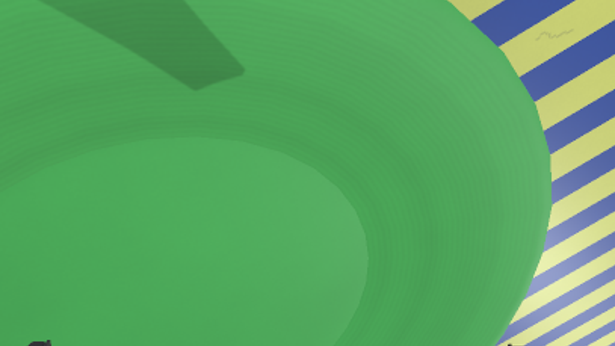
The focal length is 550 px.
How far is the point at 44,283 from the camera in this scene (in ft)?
0.402

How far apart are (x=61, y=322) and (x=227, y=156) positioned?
6.0cm

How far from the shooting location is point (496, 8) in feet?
0.428

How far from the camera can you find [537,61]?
0.144 metres

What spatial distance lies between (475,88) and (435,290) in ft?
0.243

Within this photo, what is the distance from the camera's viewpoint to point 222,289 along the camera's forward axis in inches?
5.70

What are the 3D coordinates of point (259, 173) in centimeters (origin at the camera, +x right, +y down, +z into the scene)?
(-1.1, 0.0, 12.7)

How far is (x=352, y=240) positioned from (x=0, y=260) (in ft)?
0.285

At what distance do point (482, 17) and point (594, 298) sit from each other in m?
0.157

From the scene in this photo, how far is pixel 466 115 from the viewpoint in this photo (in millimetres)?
121

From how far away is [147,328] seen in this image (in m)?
0.143

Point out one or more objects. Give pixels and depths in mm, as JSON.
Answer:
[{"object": "plate", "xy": [153, 206], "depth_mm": 122}]

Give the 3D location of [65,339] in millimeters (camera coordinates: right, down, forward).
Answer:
(-61, 42, 135)

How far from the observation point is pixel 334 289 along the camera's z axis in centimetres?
16.2

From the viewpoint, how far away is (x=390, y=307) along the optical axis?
0.171 m
